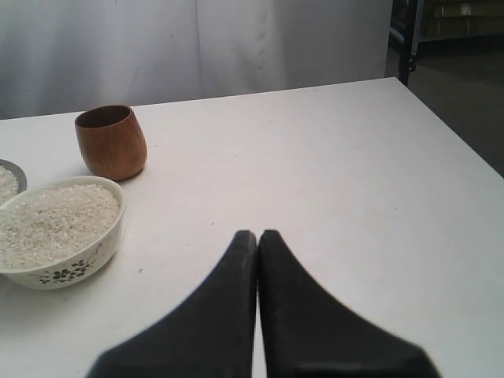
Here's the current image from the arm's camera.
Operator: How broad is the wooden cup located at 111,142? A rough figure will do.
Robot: The wooden cup located at 111,142: about 7 cm.
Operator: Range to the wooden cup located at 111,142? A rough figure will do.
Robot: Approximately 43 cm.
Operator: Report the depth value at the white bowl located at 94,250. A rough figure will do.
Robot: Approximately 31 cm.
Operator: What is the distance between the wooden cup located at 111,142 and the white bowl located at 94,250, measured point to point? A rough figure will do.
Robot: About 16 cm apart.
